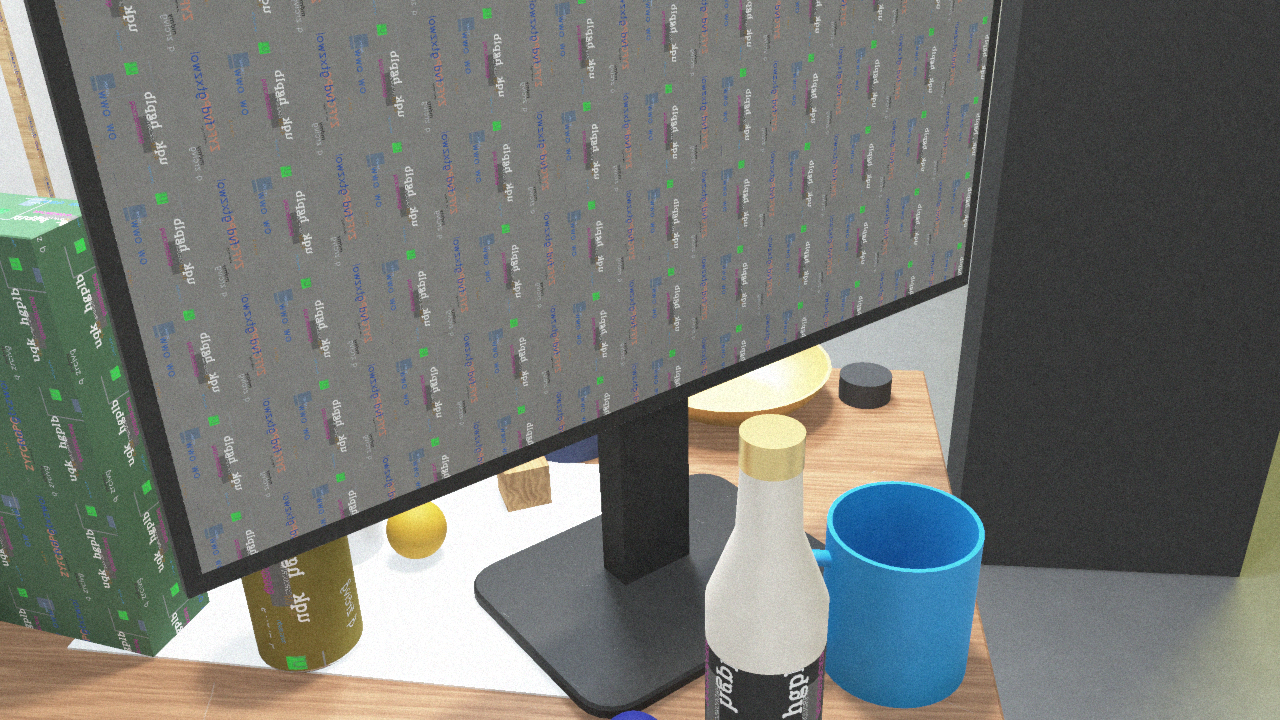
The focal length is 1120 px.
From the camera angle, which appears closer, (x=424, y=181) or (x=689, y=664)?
(x=424, y=181)

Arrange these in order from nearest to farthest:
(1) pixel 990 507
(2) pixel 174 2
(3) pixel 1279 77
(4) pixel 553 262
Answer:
(2) pixel 174 2, (4) pixel 553 262, (3) pixel 1279 77, (1) pixel 990 507

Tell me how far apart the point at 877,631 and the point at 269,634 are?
1.195ft

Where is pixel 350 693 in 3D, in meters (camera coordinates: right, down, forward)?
(-0.177, 0.204, 0.686)

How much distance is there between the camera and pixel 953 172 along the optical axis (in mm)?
790

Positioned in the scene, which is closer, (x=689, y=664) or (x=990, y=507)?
(x=689, y=664)

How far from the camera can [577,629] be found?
28.13 inches

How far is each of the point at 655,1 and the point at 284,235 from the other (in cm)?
22.7

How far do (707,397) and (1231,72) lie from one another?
1.10 metres

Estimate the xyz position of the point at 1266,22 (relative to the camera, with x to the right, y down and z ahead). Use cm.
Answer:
(87.9, -47.4, 157.5)

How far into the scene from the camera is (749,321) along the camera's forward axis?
2.353ft

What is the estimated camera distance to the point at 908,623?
633 millimetres

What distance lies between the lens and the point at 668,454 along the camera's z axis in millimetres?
731

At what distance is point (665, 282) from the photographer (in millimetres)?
661

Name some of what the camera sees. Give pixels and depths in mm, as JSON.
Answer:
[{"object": "block", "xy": [526, 485], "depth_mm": 842}, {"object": "monitor", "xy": [501, 261], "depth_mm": 585}]

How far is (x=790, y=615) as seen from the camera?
51.8 cm

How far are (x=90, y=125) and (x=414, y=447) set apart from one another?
0.23m

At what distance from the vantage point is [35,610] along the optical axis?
733 millimetres
